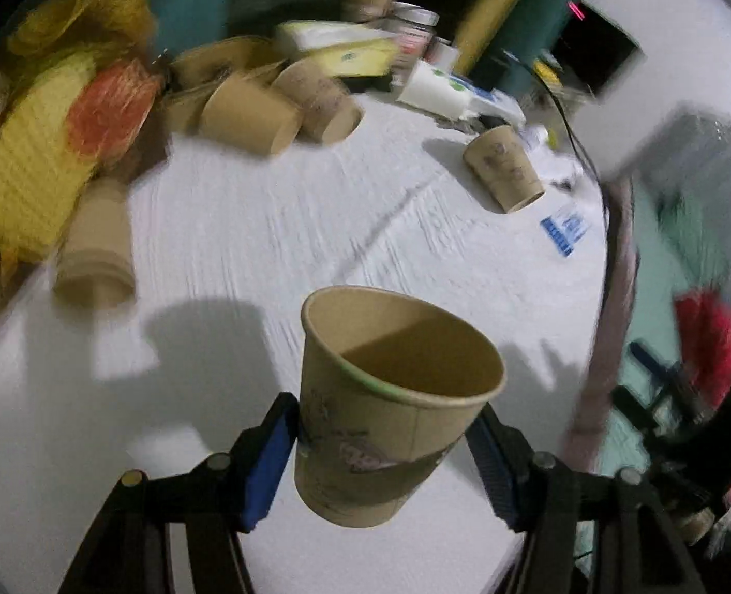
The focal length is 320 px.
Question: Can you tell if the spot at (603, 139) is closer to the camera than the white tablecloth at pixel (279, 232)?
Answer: no

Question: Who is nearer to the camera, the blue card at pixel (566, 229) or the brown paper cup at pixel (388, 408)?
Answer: the brown paper cup

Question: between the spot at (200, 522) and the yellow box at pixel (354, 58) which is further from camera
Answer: the yellow box at pixel (354, 58)

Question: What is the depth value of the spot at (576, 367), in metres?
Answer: 0.28 metres

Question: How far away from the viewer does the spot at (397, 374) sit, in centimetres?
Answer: 14 centimetres

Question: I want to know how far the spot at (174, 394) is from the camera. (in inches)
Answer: 7 inches

